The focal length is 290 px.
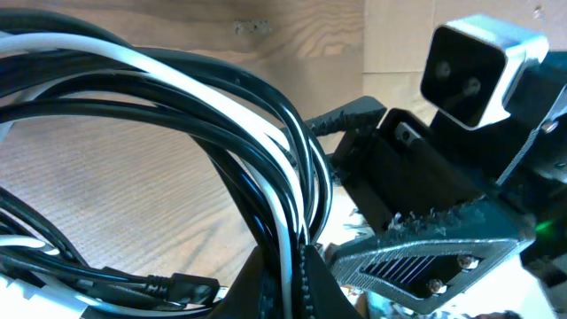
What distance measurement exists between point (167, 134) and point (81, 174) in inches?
3.22

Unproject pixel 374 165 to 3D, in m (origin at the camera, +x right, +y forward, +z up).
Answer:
(0.059, 0.192, -0.004)

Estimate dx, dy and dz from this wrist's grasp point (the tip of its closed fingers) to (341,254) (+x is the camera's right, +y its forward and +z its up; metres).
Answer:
(0.022, 0.012, -0.002)

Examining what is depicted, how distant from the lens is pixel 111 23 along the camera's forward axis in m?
0.220

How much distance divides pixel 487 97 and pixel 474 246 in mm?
66

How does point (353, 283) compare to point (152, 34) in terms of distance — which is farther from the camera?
point (152, 34)

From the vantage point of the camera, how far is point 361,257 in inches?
4.25

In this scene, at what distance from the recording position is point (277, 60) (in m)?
0.428

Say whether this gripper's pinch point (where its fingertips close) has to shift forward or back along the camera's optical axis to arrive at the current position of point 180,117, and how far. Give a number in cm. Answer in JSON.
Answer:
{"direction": "back", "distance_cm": 2.7}

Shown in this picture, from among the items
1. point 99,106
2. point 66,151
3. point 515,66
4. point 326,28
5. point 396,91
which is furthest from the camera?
point 396,91

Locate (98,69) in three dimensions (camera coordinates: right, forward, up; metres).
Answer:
(-0.044, 0.066, 0.021)

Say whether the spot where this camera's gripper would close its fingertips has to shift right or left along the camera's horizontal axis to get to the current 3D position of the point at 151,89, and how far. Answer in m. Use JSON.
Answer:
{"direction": "left", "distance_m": 0.031}

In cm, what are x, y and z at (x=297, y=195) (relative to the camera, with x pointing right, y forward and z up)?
(0.3, 8.6, -1.1)

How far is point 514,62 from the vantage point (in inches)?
4.60

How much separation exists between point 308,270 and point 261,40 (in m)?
0.368

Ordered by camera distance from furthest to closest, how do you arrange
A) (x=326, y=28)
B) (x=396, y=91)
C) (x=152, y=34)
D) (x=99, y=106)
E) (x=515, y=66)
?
(x=396, y=91), (x=326, y=28), (x=152, y=34), (x=515, y=66), (x=99, y=106)

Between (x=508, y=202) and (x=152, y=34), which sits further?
(x=152, y=34)

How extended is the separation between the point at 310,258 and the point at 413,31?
2.588 feet

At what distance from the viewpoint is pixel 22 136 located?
0.182 m

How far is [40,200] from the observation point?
19.4 cm

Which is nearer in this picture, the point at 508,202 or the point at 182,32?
the point at 508,202

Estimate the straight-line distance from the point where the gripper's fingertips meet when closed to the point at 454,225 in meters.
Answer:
0.075

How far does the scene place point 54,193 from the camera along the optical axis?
201 mm

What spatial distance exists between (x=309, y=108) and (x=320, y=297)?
0.497 metres

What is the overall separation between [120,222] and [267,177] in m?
0.222

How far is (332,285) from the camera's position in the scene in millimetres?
66

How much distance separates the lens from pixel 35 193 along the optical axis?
0.192m
